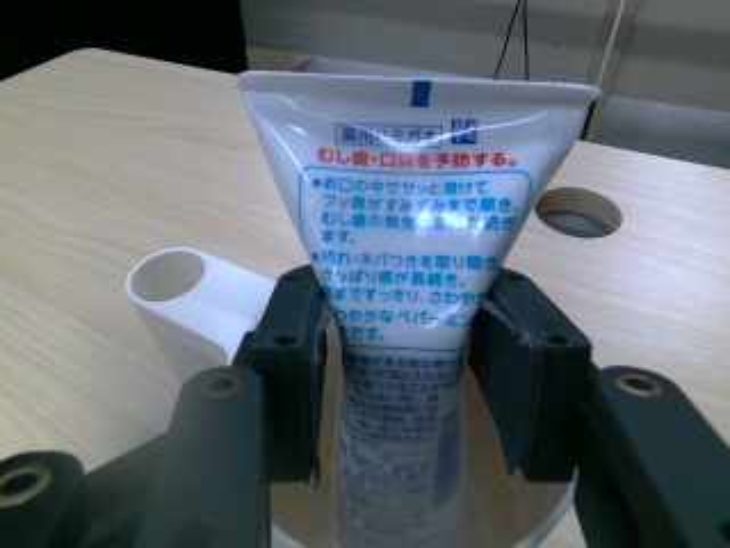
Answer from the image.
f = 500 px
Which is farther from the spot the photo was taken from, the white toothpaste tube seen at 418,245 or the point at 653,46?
Farther: the point at 653,46

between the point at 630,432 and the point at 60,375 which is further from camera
Looks like the point at 60,375.

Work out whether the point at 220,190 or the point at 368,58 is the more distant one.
The point at 368,58 is the farther one.

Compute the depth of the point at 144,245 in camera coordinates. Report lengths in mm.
I'd say 294 millimeters.

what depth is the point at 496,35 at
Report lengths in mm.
Maybe 1363 millimeters.

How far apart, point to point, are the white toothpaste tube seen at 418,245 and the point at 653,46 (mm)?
1461 millimeters or so.

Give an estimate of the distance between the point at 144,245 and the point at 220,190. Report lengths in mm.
They're about 64 millimeters apart.

